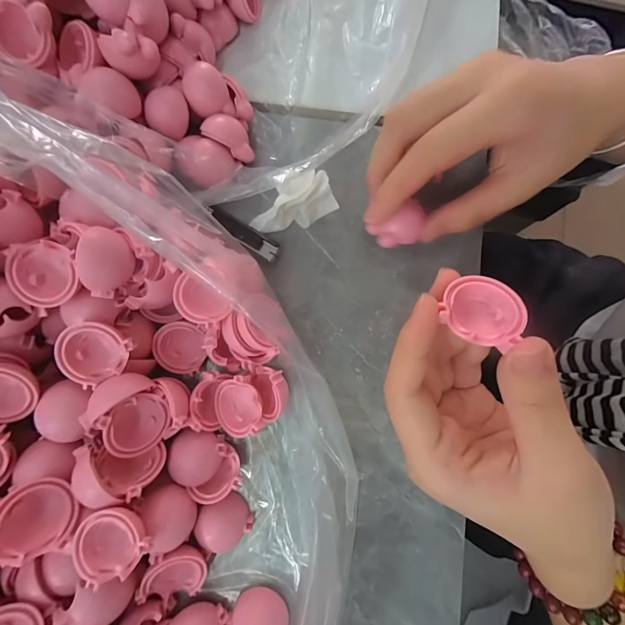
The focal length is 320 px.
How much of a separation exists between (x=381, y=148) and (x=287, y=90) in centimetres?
10.0

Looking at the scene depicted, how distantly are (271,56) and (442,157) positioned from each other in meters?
0.154

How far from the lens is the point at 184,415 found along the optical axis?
0.530 feet

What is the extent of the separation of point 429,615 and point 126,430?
185mm

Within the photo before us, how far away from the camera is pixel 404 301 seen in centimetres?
19.8

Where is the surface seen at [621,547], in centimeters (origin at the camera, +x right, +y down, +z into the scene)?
(16.0, 12.2, 16.9)

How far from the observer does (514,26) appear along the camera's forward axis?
70.7 cm

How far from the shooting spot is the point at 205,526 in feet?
0.563

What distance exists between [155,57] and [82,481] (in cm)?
21.7

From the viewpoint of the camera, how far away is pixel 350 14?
0.712 feet

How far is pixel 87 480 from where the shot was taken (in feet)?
0.488

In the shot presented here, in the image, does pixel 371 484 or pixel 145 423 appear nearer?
pixel 145 423

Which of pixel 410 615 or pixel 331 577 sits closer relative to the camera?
pixel 331 577

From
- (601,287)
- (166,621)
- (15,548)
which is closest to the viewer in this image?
(15,548)

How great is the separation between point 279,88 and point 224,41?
0.049 metres

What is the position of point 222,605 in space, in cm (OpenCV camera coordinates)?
(-4.8, 15.4, 17.5)

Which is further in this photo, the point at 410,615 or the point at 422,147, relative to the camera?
the point at 410,615

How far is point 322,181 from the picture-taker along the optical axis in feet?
0.608

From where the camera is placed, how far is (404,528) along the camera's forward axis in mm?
183

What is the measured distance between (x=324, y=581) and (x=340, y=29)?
0.328 meters

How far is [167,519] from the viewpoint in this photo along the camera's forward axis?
157mm

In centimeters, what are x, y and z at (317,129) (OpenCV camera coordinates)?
(0.4, -12.3, 21.1)

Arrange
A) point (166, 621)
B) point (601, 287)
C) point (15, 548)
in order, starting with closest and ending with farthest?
point (15, 548) → point (166, 621) → point (601, 287)
